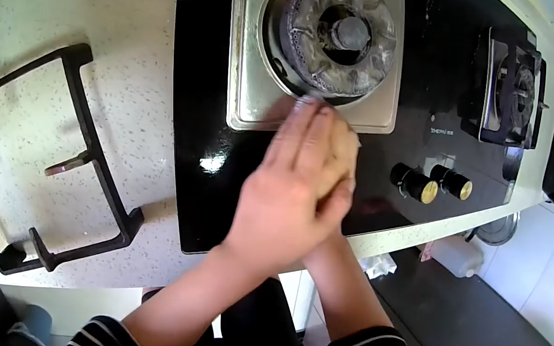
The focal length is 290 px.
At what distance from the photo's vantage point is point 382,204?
1579 mm

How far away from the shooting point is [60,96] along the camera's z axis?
0.749 ft

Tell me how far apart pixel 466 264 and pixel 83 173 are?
4.905 feet

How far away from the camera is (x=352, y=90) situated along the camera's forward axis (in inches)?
10.66

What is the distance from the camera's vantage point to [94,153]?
215mm

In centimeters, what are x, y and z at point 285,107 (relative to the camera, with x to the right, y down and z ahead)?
(1.0, -7.1, 30.2)

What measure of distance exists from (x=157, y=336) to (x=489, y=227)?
1.38 metres

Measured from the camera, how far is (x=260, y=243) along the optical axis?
0.23 m

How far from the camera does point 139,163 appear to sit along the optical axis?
281 millimetres

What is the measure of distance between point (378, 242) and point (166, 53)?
40.2cm

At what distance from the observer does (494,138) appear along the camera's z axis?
0.39m

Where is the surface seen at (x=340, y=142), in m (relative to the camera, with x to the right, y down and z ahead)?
(0.060, -0.029, 0.264)

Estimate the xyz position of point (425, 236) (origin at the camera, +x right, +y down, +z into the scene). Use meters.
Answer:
(0.279, 0.114, 0.475)

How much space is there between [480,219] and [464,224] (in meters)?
0.06

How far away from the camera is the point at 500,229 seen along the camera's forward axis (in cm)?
97.6

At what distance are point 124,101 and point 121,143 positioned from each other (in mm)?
45

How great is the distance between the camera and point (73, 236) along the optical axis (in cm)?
27.8
